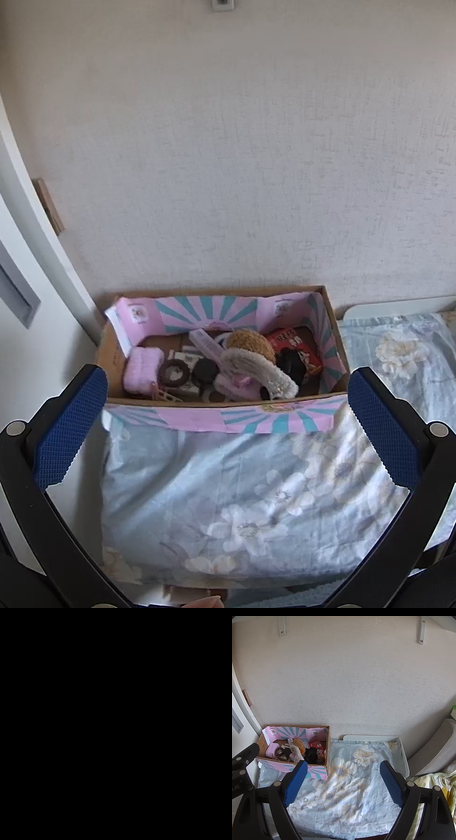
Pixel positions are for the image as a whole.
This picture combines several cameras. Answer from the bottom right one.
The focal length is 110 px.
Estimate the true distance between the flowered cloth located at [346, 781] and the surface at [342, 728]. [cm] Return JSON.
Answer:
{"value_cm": 22.2}
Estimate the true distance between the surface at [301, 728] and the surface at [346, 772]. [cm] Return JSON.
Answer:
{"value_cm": 26.2}
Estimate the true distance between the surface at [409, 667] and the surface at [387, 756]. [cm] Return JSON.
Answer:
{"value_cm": 39.4}
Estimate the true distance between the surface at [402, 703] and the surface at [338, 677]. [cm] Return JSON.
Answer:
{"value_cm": 24.0}
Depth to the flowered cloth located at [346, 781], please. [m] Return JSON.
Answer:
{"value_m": 0.386}
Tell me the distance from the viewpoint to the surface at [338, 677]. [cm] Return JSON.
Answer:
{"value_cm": 28.6}
